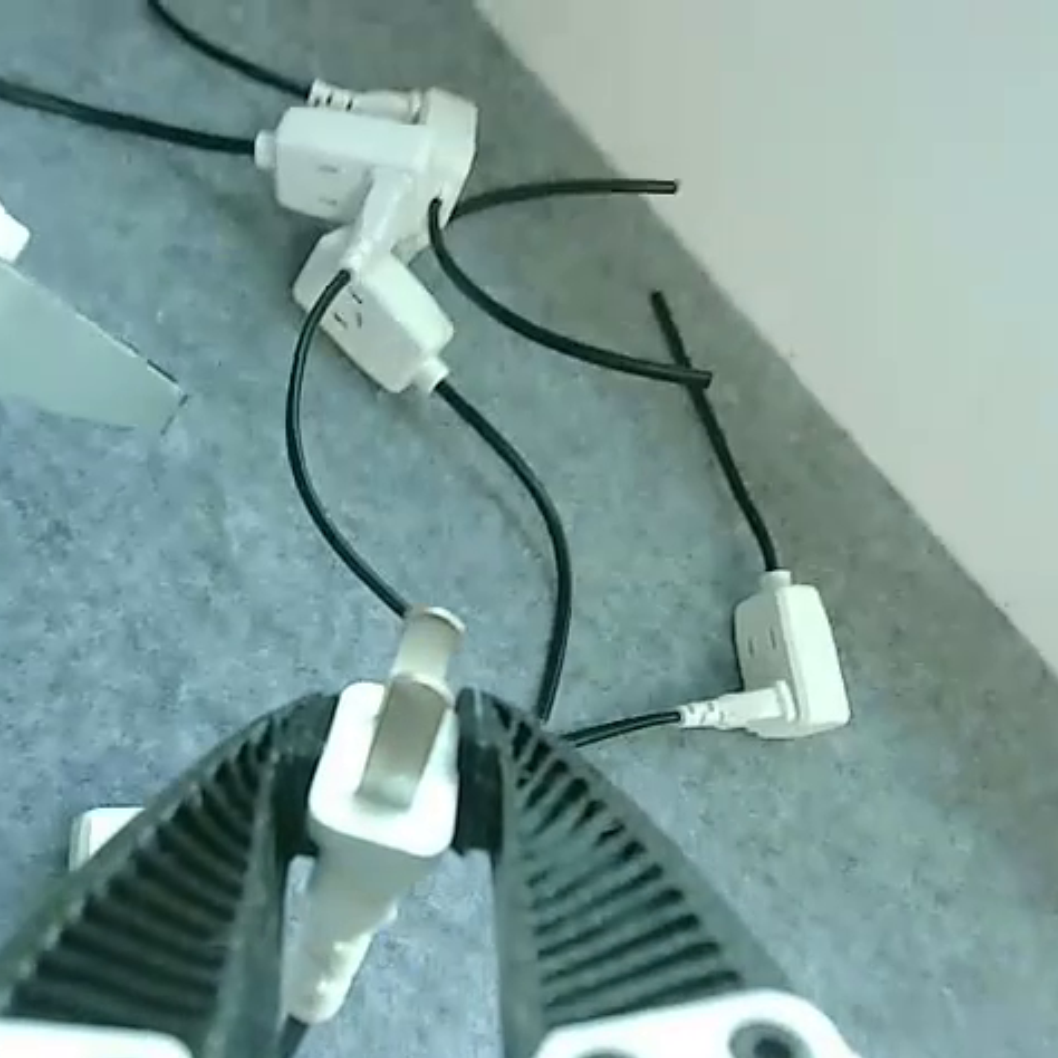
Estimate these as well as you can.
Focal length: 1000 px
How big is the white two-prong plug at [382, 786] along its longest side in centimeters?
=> 2.3
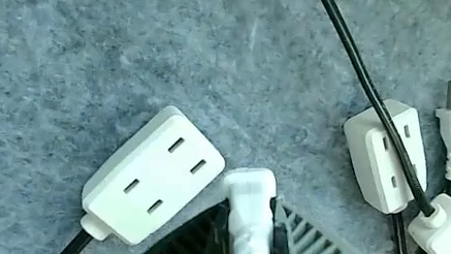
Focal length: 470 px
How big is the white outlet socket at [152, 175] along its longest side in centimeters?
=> 5.9
